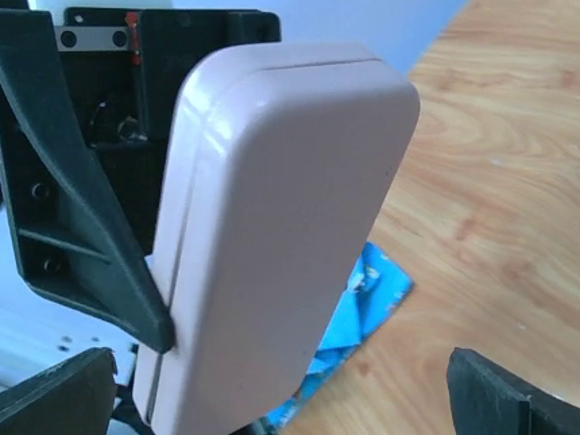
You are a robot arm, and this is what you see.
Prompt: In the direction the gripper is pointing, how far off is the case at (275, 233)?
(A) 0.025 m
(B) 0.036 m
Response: B

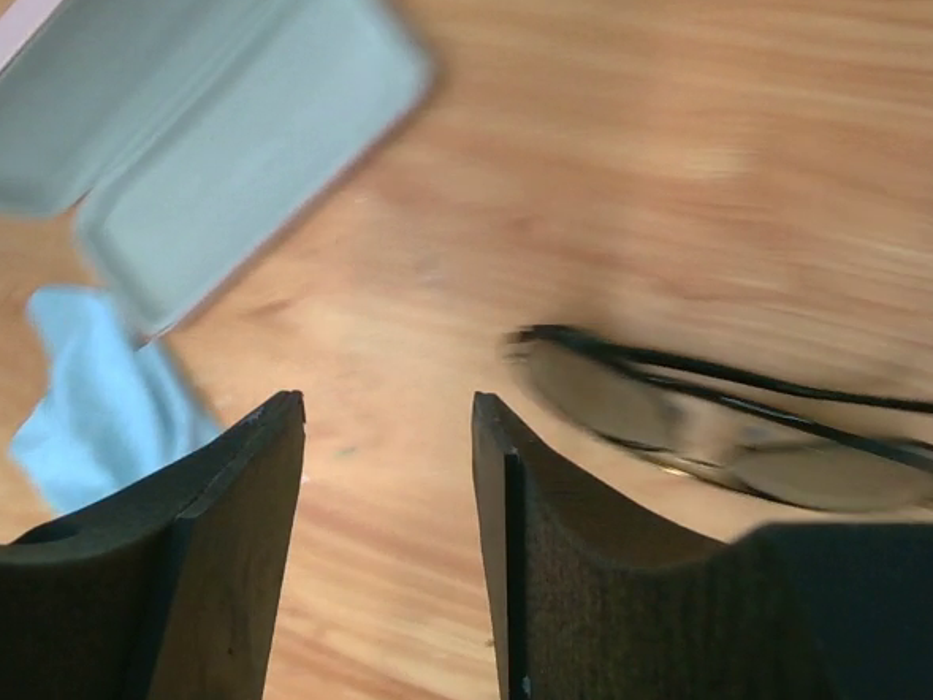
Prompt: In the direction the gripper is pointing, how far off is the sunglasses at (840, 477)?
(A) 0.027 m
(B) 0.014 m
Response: A

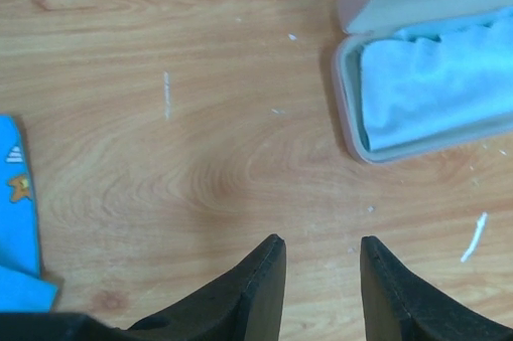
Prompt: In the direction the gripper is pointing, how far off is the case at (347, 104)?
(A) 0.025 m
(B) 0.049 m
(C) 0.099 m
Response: C

